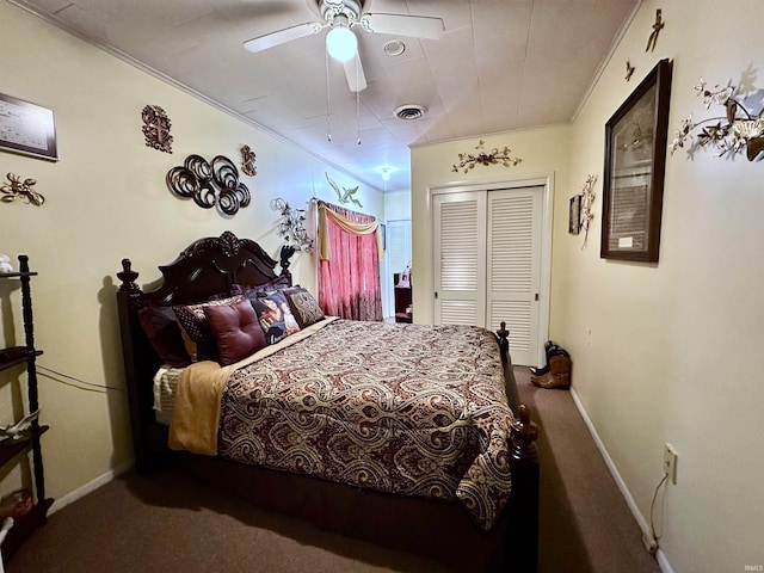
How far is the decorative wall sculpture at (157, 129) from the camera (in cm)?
217.4
